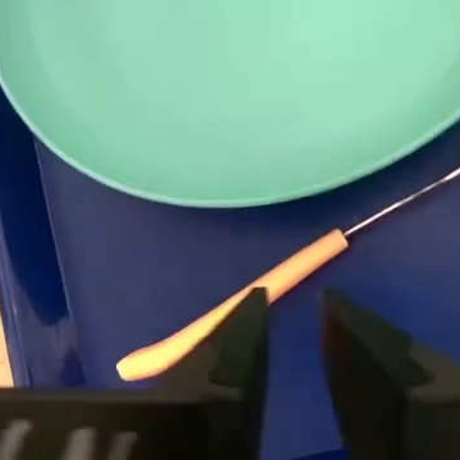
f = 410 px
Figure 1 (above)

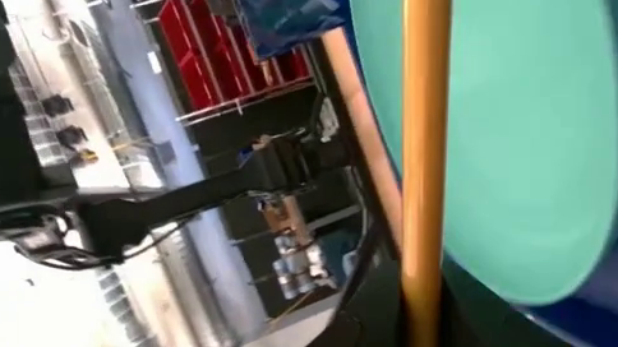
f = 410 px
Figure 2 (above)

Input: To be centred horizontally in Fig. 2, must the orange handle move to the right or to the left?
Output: left
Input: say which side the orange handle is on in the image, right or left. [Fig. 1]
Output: left
